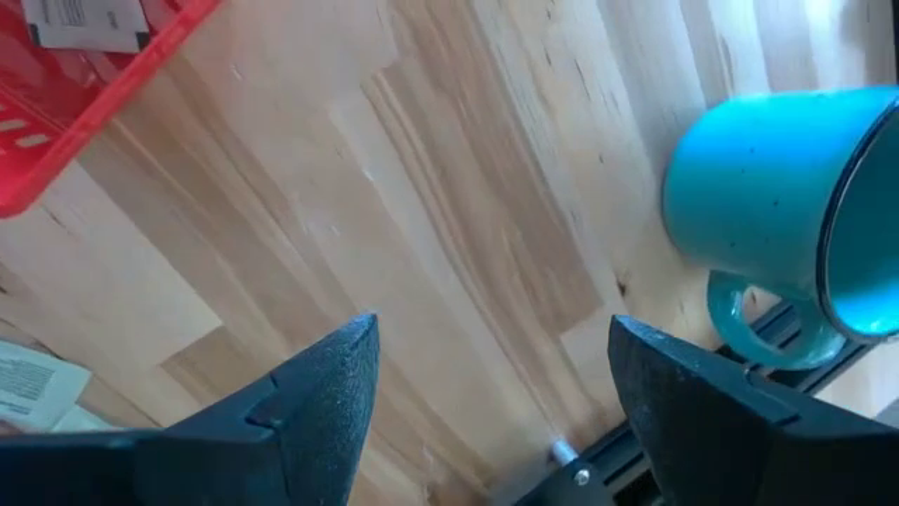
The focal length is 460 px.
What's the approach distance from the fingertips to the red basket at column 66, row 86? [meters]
0.074 m or so.
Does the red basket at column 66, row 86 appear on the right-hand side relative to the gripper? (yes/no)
No.
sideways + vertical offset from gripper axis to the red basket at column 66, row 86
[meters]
Move the gripper 0.148 m to the left and 0.055 m up.
